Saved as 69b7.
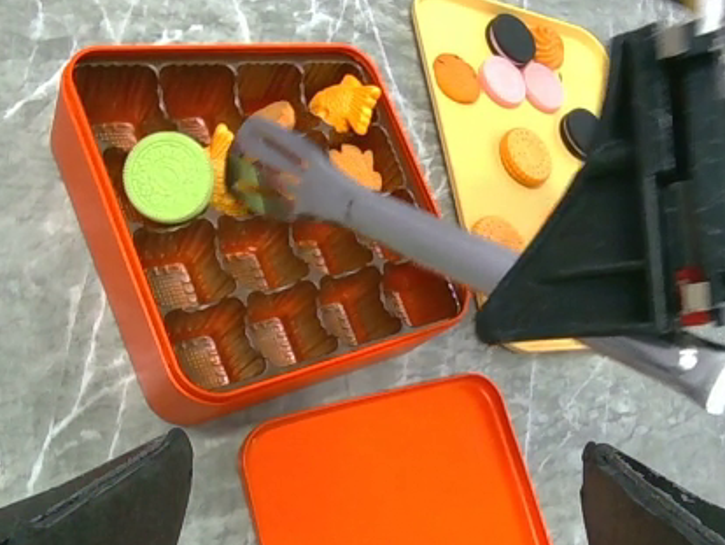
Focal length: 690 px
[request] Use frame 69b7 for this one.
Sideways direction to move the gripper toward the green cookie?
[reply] Left.
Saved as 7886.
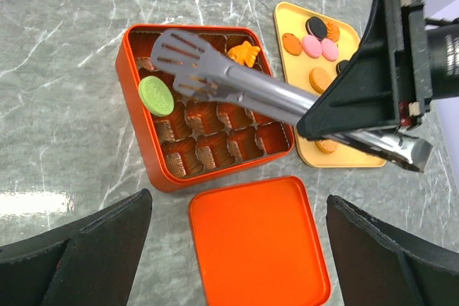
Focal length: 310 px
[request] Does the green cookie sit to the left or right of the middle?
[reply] Left.
